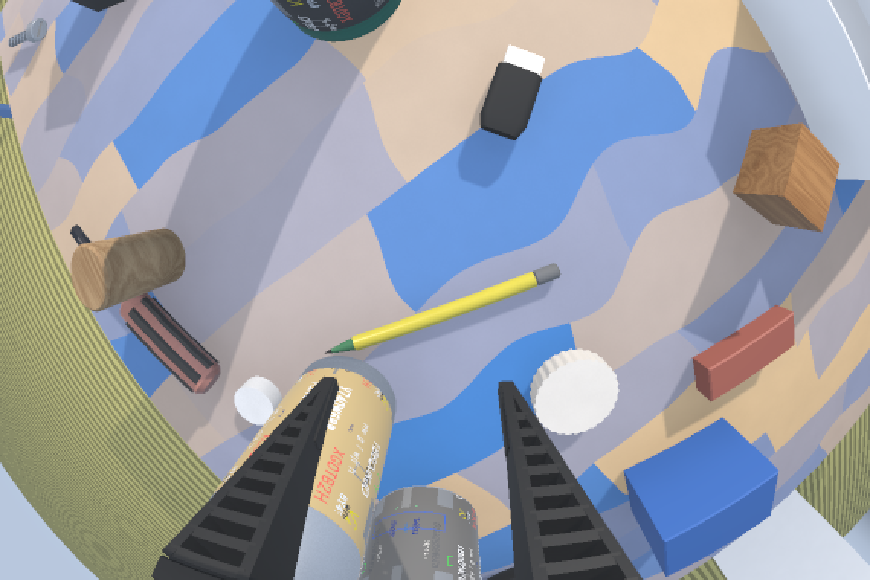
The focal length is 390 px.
nearest to the jaws — the bottle at (x=338, y=476) or the cap at (x=257, y=400)? The bottle
fingertips—the pen at (x=451, y=309) distance? 0.079 meters
Robot, how far forward along the gripper's pointing direction is the cap at (x=573, y=391) from your fingertips? 0.058 meters
Horizontally speaking, is the cylinder at (x=125, y=267) right of the tool tip? (Y/N) N
